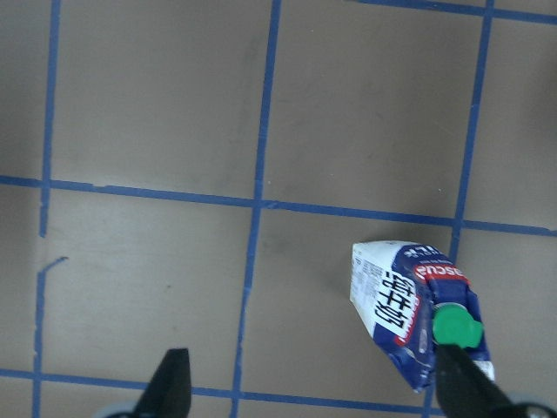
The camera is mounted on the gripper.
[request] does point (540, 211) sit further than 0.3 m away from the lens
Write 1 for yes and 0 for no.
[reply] 1
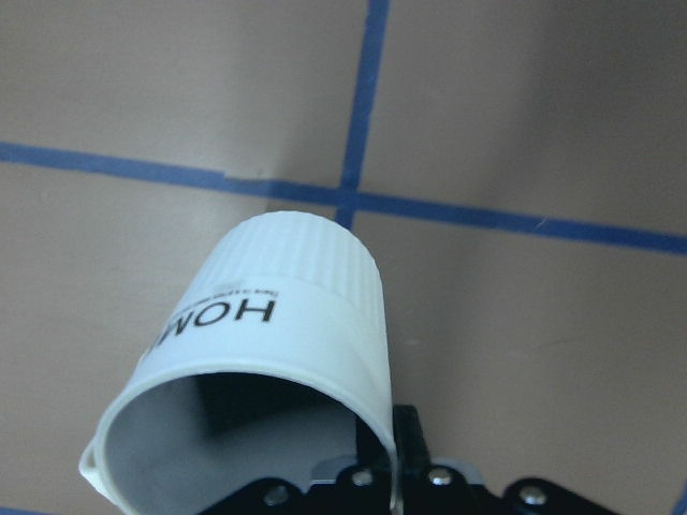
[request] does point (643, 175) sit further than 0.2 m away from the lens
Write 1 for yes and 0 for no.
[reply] 1
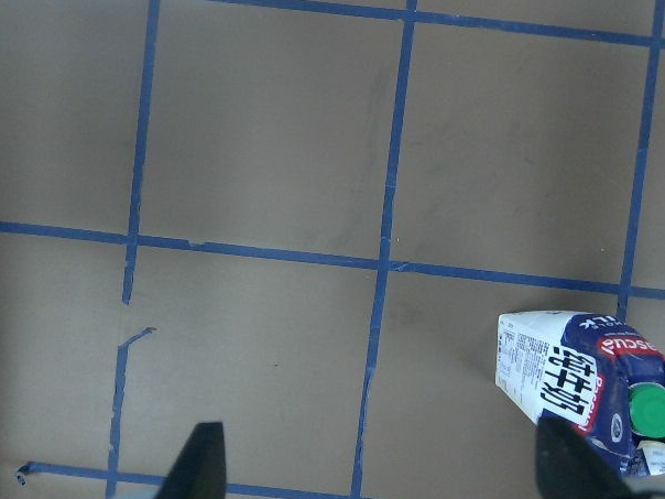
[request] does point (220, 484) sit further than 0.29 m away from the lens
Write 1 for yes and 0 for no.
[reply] 0
